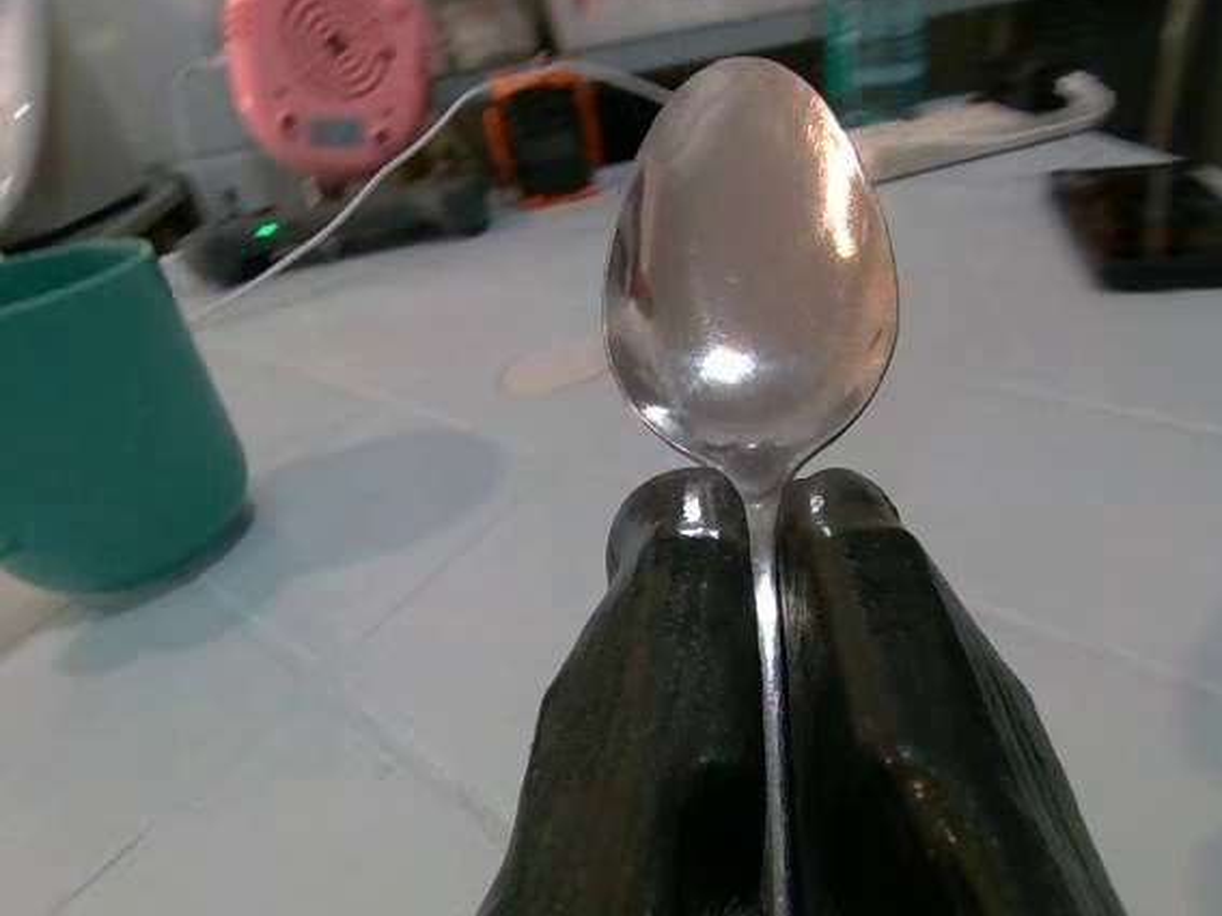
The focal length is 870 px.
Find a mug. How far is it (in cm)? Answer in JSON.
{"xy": [121, 458], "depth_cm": 24.1}
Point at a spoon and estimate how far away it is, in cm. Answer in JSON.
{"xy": [748, 287], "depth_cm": 11.4}
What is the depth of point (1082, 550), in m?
0.215
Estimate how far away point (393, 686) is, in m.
0.212
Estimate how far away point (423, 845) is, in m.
0.173
